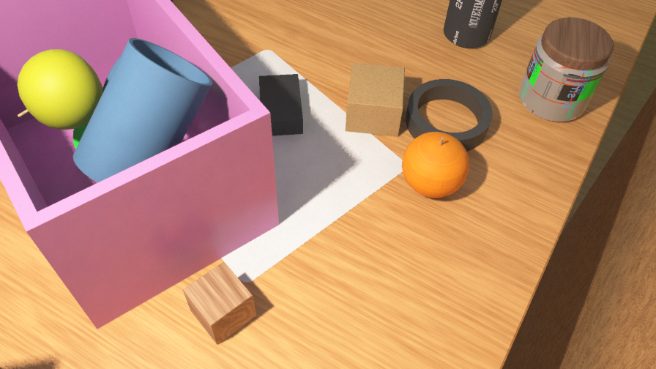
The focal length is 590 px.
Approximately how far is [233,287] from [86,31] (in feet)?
1.142

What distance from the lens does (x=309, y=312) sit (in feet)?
1.847

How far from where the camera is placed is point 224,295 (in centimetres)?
52.3

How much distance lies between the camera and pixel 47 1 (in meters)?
0.611

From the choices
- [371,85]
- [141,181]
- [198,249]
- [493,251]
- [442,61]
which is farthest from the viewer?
[442,61]

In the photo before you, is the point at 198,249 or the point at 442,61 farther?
the point at 442,61

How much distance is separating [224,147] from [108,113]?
0.097 metres

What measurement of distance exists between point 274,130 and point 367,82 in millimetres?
121

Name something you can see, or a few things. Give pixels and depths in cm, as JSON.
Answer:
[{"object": "block", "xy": [282, 103], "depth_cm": 69.1}, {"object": "box", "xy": [375, 99], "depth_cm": 66.5}]

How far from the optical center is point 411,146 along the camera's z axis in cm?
61.8

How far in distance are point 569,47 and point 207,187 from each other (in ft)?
1.393

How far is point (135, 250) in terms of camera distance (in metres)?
0.501

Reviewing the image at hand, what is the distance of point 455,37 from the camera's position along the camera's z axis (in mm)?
782

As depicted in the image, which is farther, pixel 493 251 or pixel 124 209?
pixel 493 251

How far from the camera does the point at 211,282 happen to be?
0.531m

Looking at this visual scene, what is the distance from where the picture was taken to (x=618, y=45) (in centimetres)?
80.7

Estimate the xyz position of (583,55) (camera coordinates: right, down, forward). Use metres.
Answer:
(0.278, -0.141, 0.644)

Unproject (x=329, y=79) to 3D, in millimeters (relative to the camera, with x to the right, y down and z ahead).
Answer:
(1, -134, 753)
